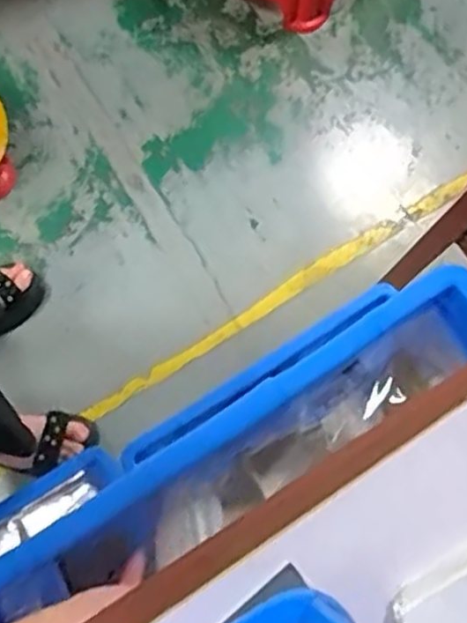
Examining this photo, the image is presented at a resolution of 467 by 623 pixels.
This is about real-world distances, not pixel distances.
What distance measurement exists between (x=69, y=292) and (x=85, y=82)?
18.24 inches

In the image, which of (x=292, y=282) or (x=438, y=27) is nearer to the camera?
(x=292, y=282)

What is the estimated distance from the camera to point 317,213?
1.409 metres

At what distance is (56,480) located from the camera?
2.771 ft

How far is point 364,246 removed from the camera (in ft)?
4.578

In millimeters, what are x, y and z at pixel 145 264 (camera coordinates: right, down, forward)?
(-170, -93, 1358)

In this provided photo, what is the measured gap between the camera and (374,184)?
56.29 inches

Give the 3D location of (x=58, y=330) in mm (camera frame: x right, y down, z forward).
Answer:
(-318, 30, 1292)

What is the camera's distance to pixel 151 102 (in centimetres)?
144.0

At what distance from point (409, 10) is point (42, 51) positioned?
843 millimetres

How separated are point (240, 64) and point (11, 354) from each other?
2.537ft

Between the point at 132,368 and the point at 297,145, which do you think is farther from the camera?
the point at 297,145

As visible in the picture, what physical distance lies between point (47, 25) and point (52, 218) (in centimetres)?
45.1

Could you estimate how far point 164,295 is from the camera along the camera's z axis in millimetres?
1348

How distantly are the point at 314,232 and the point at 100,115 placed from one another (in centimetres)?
50.5

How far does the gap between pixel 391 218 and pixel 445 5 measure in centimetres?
55.8

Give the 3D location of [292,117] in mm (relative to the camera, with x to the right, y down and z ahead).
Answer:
(125, -412, 1446)

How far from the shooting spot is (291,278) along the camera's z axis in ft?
4.461

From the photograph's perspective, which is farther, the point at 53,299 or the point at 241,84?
the point at 241,84

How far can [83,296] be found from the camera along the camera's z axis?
1.329 meters

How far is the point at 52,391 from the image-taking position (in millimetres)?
1233
